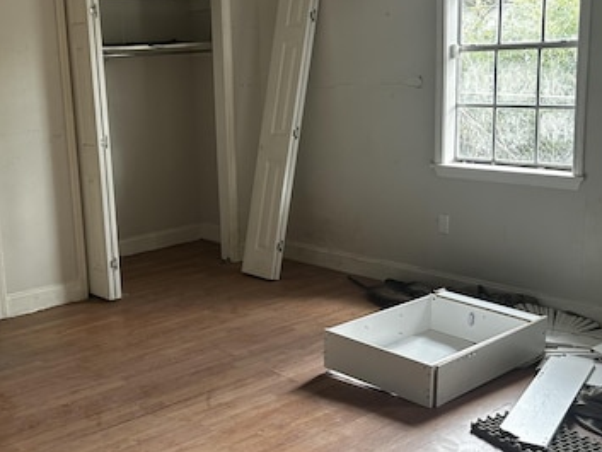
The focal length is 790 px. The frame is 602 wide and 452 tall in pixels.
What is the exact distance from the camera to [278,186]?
557cm

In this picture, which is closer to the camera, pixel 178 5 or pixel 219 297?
pixel 219 297

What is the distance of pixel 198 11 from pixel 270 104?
1.22m

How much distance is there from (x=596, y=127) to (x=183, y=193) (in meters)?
3.37

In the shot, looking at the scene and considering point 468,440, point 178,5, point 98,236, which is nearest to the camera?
point 468,440

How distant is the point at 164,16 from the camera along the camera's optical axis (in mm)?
6130

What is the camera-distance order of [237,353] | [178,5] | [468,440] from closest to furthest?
[468,440] → [237,353] → [178,5]

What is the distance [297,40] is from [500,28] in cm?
141

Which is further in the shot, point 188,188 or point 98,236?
point 188,188

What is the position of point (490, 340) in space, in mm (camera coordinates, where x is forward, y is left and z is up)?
(3765, -864, -526)

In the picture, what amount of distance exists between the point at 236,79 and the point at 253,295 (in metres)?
1.67

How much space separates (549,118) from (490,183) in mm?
499

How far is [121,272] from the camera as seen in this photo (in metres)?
5.75

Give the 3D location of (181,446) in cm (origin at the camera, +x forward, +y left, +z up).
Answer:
(319, 49, -90)

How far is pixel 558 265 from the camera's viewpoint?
4.59 m

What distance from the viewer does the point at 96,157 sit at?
15.8 feet

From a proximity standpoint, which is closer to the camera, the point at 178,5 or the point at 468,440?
the point at 468,440

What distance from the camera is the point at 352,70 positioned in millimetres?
5350

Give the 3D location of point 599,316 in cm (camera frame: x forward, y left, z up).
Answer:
(445, -159, -49)

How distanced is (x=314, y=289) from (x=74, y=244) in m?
1.61

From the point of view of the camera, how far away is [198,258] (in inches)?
240

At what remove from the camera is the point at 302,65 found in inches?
214

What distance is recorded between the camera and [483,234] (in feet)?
16.1
